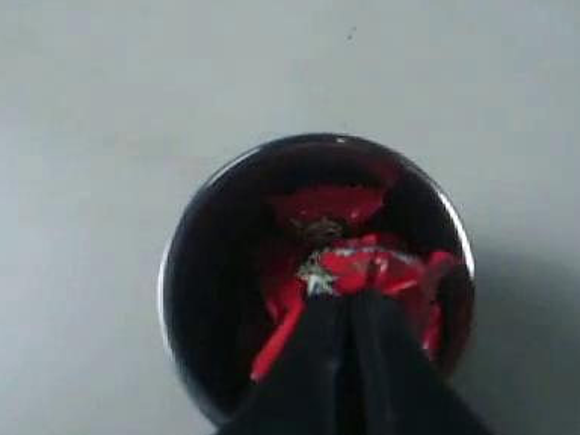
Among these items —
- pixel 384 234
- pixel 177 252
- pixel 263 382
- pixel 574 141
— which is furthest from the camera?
pixel 574 141

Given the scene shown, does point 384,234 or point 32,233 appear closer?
point 384,234

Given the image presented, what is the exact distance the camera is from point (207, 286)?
16.9 centimetres

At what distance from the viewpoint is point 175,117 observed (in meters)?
0.255

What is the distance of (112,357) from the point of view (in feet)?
0.763

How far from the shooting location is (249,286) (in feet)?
0.593

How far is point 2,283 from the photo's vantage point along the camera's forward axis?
24.4cm

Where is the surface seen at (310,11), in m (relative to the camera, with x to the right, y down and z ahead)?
(0.007, -0.074, 0.262)

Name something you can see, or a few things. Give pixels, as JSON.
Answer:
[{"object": "red candy", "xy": [372, 268]}]

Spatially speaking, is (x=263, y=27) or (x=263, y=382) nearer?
(x=263, y=382)

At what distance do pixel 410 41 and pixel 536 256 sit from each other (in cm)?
8.5

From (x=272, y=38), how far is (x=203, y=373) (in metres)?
0.143

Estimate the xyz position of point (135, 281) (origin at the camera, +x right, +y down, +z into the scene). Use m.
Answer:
(-0.047, 0.019, 0.239)

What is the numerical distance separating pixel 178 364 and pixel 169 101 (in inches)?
5.09

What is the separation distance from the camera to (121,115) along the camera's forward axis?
25.7cm

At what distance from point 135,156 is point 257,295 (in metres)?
0.093

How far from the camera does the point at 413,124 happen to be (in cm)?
24.4

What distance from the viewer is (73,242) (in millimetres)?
245
